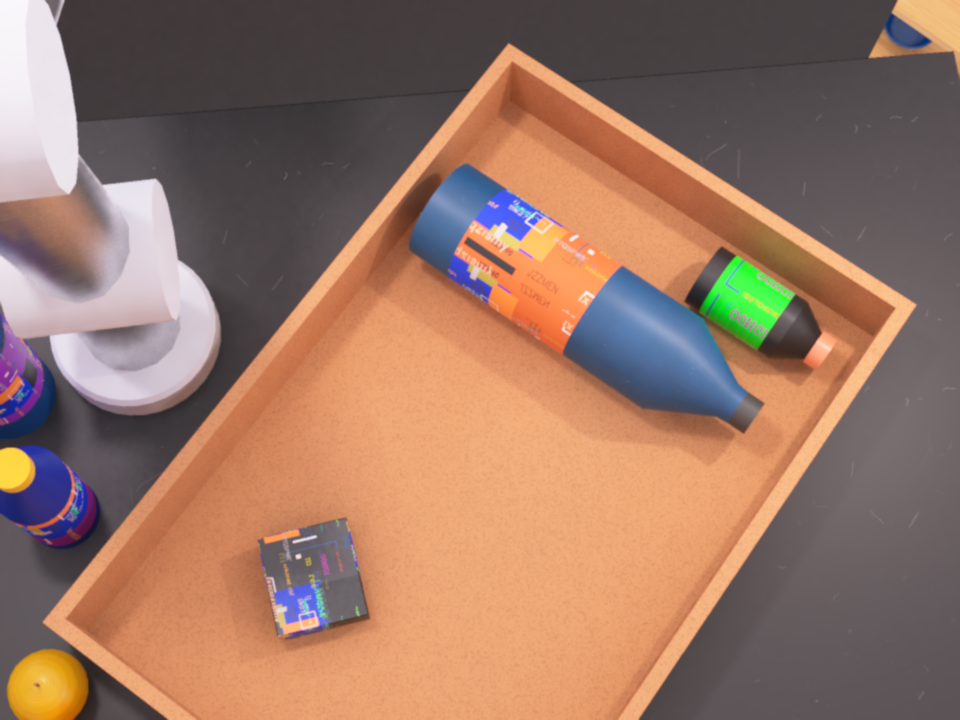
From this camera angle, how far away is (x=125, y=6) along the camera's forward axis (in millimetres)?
1421

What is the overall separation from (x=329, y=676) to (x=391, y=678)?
49 millimetres

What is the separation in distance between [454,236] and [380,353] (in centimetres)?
12.5

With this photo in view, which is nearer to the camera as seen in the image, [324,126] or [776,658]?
[776,658]

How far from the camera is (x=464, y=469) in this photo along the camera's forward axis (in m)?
1.25

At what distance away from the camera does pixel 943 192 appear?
132.8 cm

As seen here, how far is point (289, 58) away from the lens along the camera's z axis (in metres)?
1.54

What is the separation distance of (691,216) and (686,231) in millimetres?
14

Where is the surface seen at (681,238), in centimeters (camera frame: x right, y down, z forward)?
(17.4, -10.5, 131.0)

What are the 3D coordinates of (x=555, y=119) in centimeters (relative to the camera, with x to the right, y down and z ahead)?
(6.6, -20.9, 132.1)

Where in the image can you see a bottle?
(46,497)

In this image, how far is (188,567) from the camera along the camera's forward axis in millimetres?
1220

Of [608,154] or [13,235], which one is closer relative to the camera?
[13,235]

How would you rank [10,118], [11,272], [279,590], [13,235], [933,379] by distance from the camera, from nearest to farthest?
[10,118], [13,235], [11,272], [279,590], [933,379]

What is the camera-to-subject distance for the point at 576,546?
122.7cm

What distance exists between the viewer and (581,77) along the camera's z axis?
163.8cm

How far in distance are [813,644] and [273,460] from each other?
45.9 cm

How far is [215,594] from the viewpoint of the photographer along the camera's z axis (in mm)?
1213
